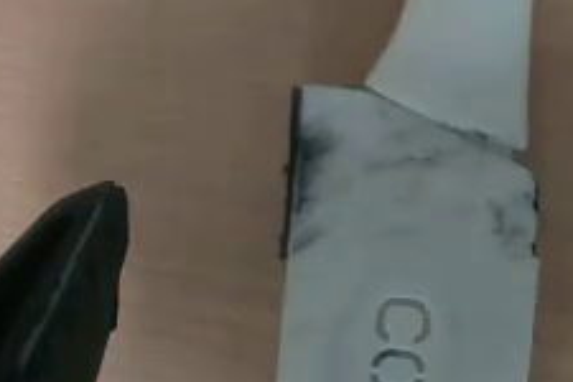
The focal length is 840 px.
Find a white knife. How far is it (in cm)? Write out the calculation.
Location: (408, 299)
Edges: (289, 211), (535, 229)
Size in the image = √((535 - 289)² + (229 - 211)²) = 247 px
Physical size ≈ 4.3 cm
Distance from the camera = focal length · physical size / size in the image = 840 · 4.3 / 247 = 14.6 cm
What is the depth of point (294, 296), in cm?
14.6
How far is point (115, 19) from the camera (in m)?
0.17
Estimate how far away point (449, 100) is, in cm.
14.8
